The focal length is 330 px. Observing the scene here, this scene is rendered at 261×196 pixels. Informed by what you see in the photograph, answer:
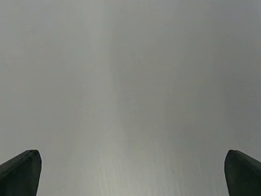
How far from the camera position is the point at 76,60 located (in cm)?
35.8

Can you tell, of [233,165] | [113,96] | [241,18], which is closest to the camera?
[233,165]

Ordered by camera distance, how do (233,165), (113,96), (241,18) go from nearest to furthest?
(233,165)
(241,18)
(113,96)

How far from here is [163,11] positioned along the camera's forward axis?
1.097 feet

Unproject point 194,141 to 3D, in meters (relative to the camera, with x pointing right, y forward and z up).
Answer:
(0.063, 0.317, -0.043)

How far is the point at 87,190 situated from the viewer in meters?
0.345

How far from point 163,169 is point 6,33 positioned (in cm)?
23.9

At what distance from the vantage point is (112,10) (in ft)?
1.150

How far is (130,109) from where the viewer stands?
1.105ft

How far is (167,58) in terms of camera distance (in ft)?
1.082

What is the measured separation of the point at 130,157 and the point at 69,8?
6.95 inches

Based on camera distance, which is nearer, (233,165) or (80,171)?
(233,165)

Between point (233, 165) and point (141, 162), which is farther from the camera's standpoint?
point (141, 162)

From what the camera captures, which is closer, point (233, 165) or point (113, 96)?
point (233, 165)

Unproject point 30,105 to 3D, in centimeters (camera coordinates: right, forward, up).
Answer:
(-11.3, 37.1, -0.9)

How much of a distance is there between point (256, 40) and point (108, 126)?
0.168 metres

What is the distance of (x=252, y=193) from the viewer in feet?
0.372

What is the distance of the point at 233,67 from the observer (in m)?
0.311

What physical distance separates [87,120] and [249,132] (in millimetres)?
164

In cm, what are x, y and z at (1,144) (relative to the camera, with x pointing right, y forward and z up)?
(-15.0, 37.9, -5.5)

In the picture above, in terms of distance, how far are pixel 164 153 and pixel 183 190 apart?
41 mm

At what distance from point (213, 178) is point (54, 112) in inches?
7.19

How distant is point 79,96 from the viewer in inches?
13.94
